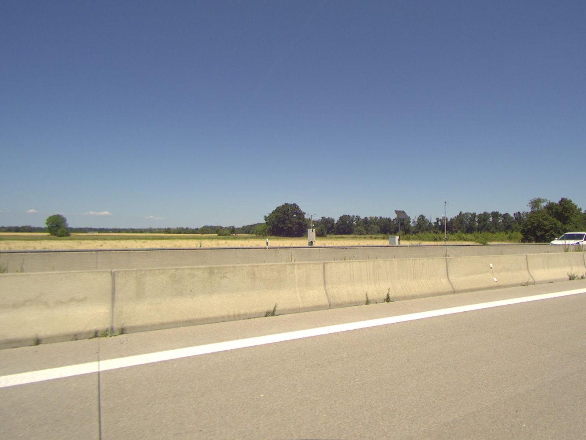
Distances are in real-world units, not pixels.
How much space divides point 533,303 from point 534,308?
47cm

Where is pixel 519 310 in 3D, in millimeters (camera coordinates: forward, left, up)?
(6377, -4154, -1582)

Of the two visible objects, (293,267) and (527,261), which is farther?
(527,261)

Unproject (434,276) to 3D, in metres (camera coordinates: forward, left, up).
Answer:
(8.23, -3.30, -1.27)

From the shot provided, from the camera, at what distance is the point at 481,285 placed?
8809 mm

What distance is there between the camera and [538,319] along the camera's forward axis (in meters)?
5.76

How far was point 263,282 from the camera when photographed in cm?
624

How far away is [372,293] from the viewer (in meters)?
7.16

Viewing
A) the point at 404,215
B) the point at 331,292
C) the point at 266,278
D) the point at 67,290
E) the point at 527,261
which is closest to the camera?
the point at 67,290

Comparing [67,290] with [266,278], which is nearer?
[67,290]

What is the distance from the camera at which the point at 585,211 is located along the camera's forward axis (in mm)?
73411

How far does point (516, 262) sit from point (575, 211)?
8422cm

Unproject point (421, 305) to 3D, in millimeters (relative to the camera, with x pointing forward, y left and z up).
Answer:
(6750, -2457, -1564)

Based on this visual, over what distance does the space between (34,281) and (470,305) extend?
703 centimetres

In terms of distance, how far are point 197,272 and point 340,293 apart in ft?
8.87

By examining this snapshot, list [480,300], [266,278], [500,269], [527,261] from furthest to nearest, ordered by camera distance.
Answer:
[527,261]
[500,269]
[480,300]
[266,278]

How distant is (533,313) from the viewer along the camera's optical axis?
20.1 feet

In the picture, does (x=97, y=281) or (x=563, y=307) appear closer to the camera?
(x=97, y=281)

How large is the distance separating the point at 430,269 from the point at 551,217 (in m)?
67.9

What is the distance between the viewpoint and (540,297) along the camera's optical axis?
24.7ft

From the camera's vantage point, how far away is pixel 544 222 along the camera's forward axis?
62630 millimetres

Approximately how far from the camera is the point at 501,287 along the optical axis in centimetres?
883

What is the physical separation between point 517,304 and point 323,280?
3.80 metres
